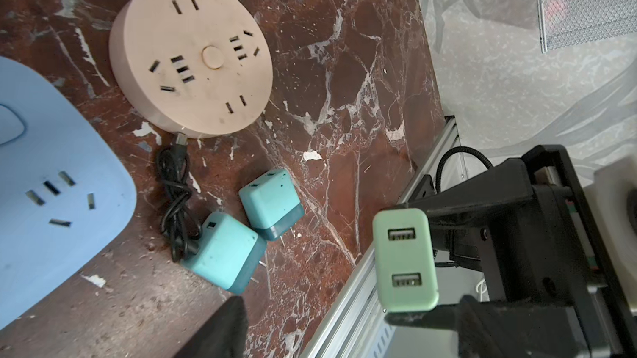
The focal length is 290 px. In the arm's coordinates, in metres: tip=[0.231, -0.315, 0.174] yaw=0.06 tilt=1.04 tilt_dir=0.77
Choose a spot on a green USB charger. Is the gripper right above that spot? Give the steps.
Green USB charger: at (403, 253)
Spot straight below the gripper: (156, 251)
Gap right in the image ≈ 0.038 m
Gap up in the image ≈ 0.013 m
Image right, in the arm's axes = (cos(yaw), sin(yaw)) = (cos(0.06), sin(0.06)) = (0.998, 0.060)
Image up, in the arm's axes = (-sin(yaw), cos(yaw)) = (-0.060, 0.998)
Move = gap right × image right + gap up × image up = 0.038 × (0.998, 0.060) + 0.013 × (-0.060, 0.998) = (0.037, 0.015) m
Goal = tip + move = (0.231, -0.315) + (0.037, 0.015) = (0.268, -0.300) m
Distance to move = √(0.037² + 0.015²) = 0.040 m
Lined up (within 0.02 m)? 0.040 ≥ 0.02, so no
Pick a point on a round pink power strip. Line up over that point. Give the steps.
Round pink power strip: at (189, 52)
Spot straight below the gripper: (156, 251)
Gap right in the image ≈ -0.003 m
Gap up in the image ≈ 0.122 m
Image right, in the arm's axes = (cos(yaw), sin(yaw)) = (cos(0.06), sin(0.06)) = (0.998, 0.060)
Image up, in the arm's axes = (-sin(yaw), cos(yaw)) = (-0.060, 0.998)
Move = gap right × image right + gap up × image up = -0.003 × (0.998, 0.060) + 0.122 × (-0.060, 0.998) = (-0.010, 0.122) m
Goal = tip + move = (0.231, -0.315) + (-0.010, 0.122) = (0.221, -0.193) m
Distance to move = √((-0.010)² + 0.122²) = 0.122 m
Lined up already (within 0.02 m)? 0.122 ≥ 0.02, so no
